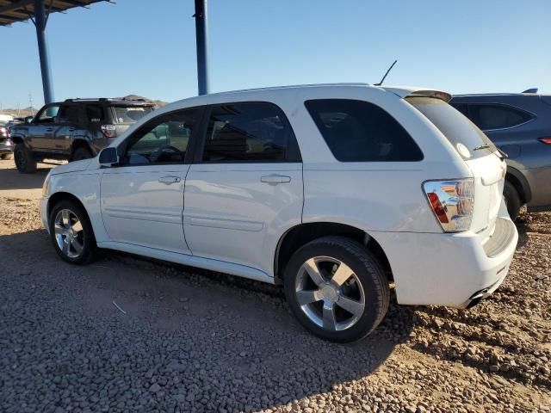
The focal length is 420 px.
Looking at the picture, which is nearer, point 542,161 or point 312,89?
point 312,89

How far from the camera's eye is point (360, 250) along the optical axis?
2.75 metres

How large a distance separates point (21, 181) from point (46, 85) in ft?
38.2

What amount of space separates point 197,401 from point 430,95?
8.51 ft

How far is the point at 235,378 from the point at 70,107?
9.54m

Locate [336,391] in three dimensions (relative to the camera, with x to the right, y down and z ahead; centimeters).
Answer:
(36, 109, 247)

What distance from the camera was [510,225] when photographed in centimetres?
326

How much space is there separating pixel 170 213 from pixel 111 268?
131 cm

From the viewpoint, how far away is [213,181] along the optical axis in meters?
3.32

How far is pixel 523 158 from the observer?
4.90m

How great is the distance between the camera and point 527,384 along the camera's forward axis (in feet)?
8.29

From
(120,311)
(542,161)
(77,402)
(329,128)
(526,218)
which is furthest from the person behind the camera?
(526,218)

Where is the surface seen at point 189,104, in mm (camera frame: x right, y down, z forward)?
(-749, -892, 3656)

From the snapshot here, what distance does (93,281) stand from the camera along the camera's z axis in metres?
4.08

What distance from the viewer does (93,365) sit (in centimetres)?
269

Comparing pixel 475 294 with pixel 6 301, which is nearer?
pixel 475 294

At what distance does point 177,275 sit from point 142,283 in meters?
0.36

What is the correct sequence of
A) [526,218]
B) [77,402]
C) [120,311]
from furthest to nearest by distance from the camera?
[526,218], [120,311], [77,402]

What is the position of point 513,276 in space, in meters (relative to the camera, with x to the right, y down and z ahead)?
(2.29, 0.68, 4.03)

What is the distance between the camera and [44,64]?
792 inches

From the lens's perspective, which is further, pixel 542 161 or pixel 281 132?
pixel 542 161

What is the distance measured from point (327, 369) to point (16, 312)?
255cm

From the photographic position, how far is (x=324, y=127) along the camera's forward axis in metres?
2.92
